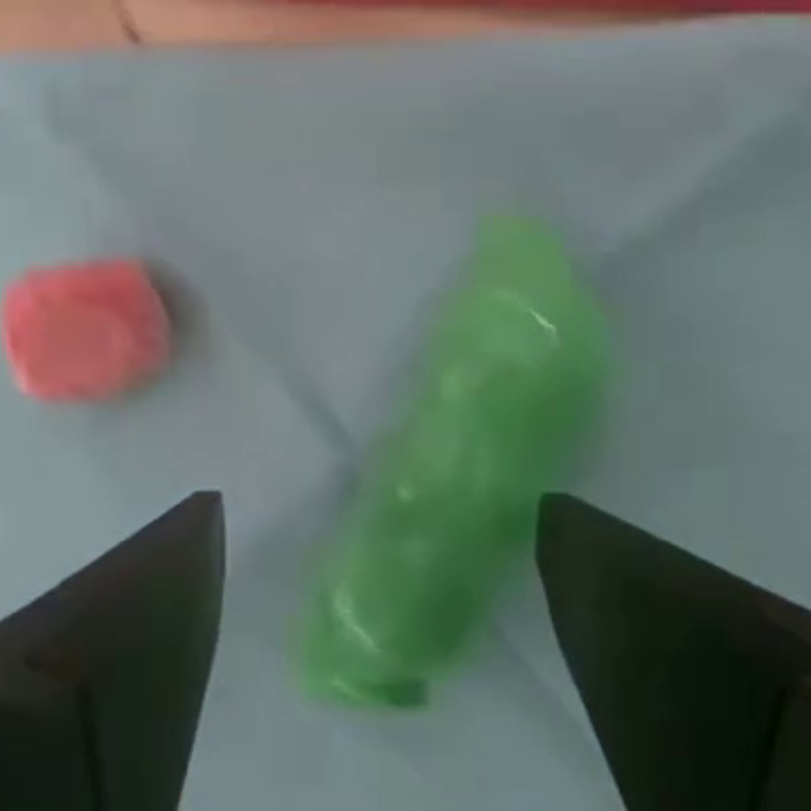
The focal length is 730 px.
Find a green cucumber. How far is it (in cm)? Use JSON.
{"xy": [456, 530], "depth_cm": 11.9}
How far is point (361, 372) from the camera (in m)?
0.14
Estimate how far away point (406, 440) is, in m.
0.12
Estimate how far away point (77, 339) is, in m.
0.14
